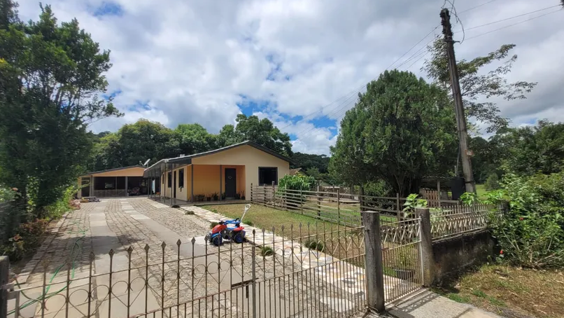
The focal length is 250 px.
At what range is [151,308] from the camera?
3.32 m

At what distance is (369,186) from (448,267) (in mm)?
4747

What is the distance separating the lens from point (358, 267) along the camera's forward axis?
3.53 m

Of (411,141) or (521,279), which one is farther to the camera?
(411,141)

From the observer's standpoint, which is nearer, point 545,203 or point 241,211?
point 545,203

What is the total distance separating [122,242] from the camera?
675 centimetres

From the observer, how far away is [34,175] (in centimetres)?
636

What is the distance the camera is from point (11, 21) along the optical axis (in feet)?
21.8

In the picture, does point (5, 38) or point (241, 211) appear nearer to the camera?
point (5, 38)

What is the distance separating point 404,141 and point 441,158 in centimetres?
109

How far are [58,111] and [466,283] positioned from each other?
1036 centimetres

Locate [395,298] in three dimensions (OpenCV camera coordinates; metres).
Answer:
(1.70, 2.11, 3.73)

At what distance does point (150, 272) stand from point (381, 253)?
155 inches

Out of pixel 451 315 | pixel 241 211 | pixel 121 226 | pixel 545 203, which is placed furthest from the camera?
pixel 241 211

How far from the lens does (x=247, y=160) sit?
57.3ft

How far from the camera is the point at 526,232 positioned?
543 centimetres

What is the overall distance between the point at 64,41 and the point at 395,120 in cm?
933

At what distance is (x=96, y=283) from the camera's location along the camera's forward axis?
13.4 feet

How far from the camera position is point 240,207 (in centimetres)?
1400

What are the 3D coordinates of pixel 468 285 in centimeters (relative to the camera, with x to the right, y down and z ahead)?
(326, 222, 434)

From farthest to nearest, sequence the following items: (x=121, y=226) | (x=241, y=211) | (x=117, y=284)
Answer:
(x=241, y=211)
(x=121, y=226)
(x=117, y=284)

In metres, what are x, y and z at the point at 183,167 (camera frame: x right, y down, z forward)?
(-7.24, 0.67, 18.24)

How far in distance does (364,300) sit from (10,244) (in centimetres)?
746
